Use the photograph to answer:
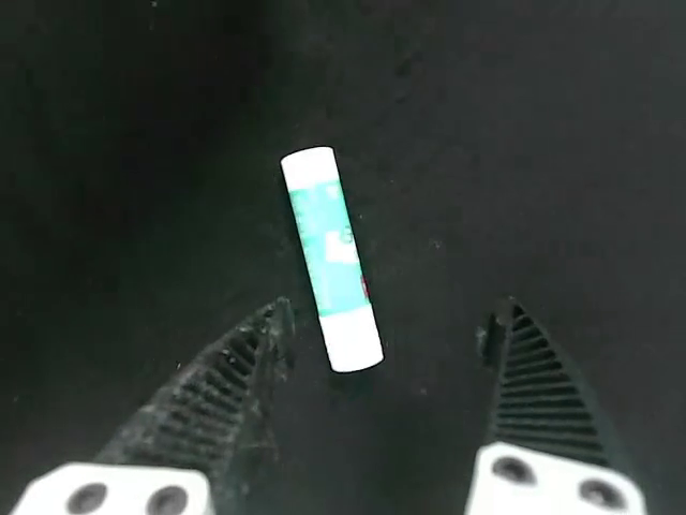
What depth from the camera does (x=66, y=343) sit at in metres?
0.176

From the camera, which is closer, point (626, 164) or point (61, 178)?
point (61, 178)

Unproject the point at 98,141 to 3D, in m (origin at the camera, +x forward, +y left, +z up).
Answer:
(0.182, 0.089, 0.041)

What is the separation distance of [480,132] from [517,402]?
0.507 ft

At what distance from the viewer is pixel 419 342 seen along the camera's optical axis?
205 mm

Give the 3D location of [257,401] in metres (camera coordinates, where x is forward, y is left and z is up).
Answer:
(0.103, 0.017, -0.032)

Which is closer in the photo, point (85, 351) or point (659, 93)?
point (85, 351)

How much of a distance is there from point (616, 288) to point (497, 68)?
11.7 centimetres

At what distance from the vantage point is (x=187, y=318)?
0.186 m

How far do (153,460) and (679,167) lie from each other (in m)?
0.269

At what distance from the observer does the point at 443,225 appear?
21.2 centimetres

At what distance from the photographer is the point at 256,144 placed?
0.196 m

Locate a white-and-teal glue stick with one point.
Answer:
[329, 262]

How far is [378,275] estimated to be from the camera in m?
0.204

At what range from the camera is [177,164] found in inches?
7.41

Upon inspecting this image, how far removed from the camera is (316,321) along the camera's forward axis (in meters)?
0.197

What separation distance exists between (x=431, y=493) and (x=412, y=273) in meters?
0.091
